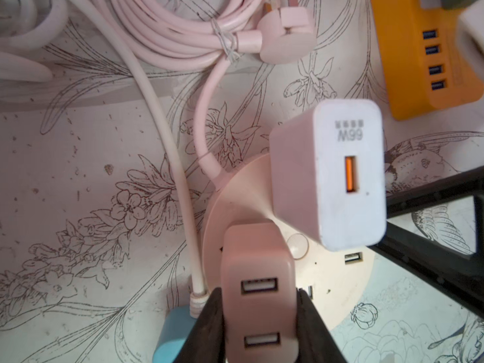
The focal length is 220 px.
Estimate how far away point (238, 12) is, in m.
0.14
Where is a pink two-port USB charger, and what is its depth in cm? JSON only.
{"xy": [259, 325], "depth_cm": 7.6}
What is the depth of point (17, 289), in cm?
13.1
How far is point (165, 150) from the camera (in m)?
0.14
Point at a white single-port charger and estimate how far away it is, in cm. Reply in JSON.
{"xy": [348, 174], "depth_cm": 7.7}
